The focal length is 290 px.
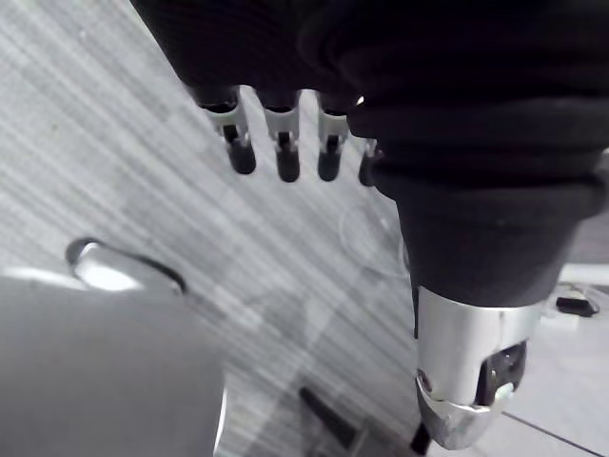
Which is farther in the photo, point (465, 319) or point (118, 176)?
point (118, 176)

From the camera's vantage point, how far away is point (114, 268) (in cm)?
54.2

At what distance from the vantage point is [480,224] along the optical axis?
0.066m

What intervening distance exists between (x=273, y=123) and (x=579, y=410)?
3.085 feet

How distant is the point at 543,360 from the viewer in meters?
0.794

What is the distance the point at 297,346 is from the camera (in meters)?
0.717

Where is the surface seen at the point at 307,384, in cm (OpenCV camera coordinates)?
(-1.1, 36.9, 72.8)

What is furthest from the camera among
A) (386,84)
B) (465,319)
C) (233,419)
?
(233,419)

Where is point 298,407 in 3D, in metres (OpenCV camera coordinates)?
(-0.035, 0.420, 0.714)

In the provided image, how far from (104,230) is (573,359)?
113.0 cm

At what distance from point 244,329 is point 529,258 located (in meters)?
0.656

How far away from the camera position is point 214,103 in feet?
0.395

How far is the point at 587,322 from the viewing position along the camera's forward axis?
0.781 meters

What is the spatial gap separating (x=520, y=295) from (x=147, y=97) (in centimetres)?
67.2

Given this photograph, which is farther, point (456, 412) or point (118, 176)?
point (118, 176)

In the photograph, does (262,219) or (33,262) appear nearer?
(33,262)

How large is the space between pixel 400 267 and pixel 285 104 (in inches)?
31.78

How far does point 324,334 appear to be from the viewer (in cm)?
75.1

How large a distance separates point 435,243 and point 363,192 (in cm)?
75.8

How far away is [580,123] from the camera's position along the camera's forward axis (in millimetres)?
51

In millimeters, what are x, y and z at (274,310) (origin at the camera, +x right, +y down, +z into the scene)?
(-91, 176, 692)

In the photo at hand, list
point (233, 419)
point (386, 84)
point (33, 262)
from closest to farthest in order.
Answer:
point (386, 84) < point (33, 262) < point (233, 419)

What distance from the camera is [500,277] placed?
0.242ft
